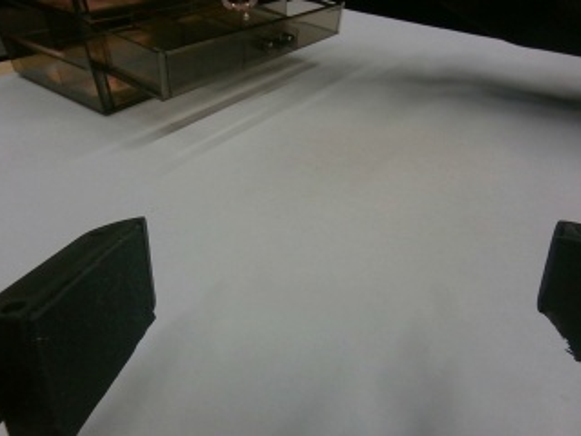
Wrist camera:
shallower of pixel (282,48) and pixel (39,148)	pixel (39,148)
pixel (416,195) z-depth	9.5 inches
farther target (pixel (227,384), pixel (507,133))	pixel (507,133)
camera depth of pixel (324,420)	5.4 inches
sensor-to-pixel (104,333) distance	2.9 inches
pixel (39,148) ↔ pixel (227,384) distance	8.7 inches
